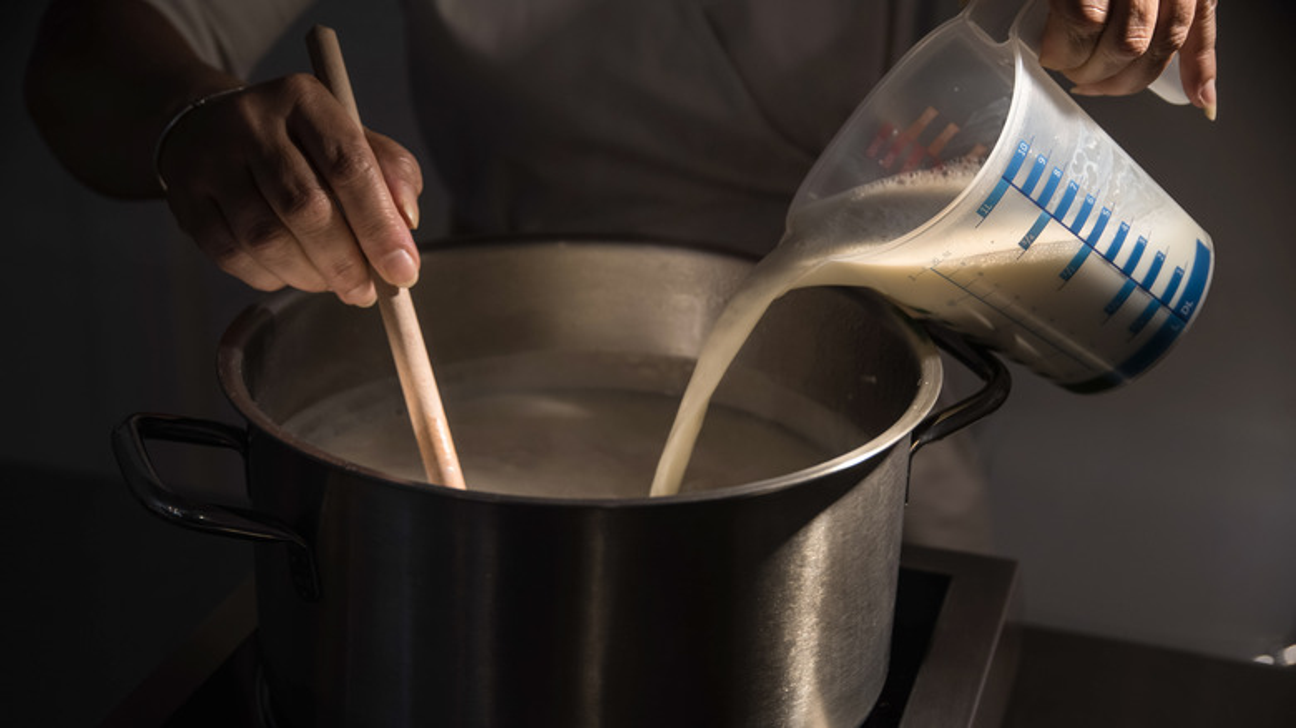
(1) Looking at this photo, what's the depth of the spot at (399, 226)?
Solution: ~79.9 centimeters
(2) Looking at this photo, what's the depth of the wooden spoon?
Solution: ~82.4 centimeters
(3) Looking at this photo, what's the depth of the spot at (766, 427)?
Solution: ~98.2 centimeters
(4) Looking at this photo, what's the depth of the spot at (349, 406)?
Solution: ~96.4 centimeters
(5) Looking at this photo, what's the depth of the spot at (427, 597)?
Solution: ~70.2 centimeters
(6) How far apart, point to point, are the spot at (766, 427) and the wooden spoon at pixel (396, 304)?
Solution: ~24.0 centimeters
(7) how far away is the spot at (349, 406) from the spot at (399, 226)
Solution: ~18.9 centimeters
